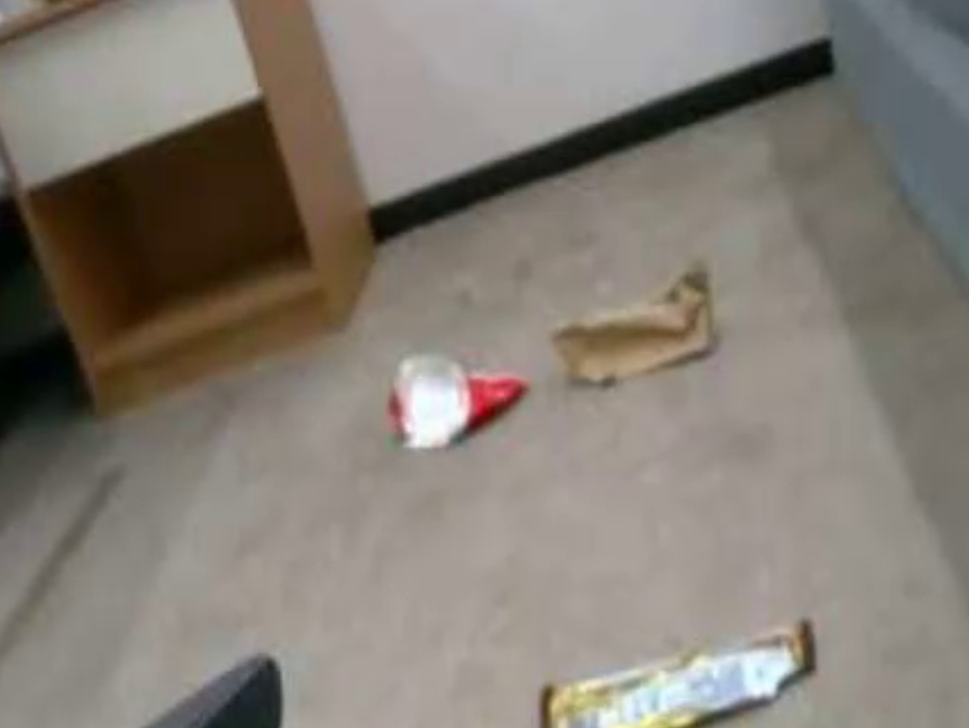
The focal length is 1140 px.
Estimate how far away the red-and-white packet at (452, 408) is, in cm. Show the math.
True size ≈ 12.1 cm
Edges: (391, 393), (492, 419)
Size in pixels = √((492 - 391)² + (419 - 393)²) = 104 px
Distance from the camera = focal length × true size / size in pixels = 1140 × 12.1 / 104 = 132.6 cm
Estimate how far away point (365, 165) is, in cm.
191.7
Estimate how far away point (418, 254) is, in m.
1.83
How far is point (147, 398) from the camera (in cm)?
169.3
